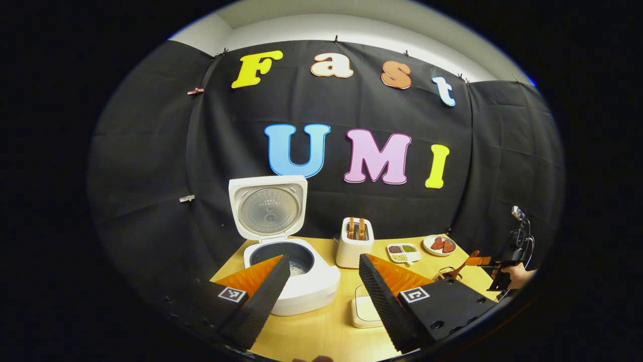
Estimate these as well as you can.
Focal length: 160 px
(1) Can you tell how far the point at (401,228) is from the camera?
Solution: 84.8 cm.
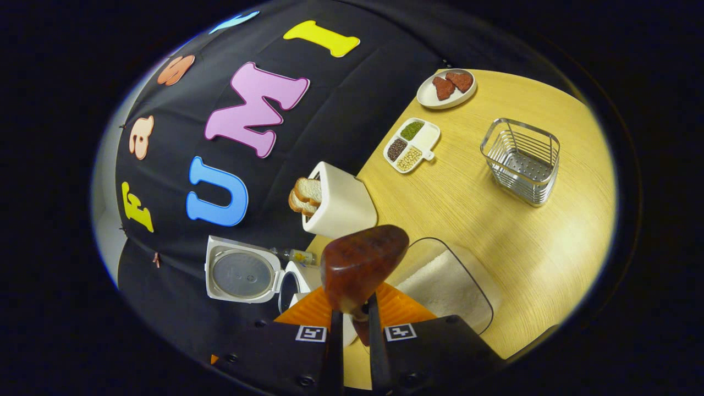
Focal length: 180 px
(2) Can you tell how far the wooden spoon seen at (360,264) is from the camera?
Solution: 7.6 cm.
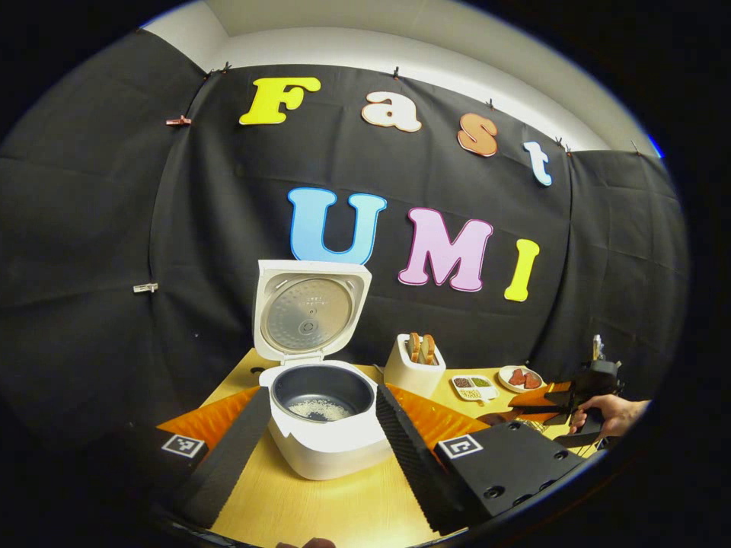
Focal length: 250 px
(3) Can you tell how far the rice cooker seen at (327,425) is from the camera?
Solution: 29.9 cm.
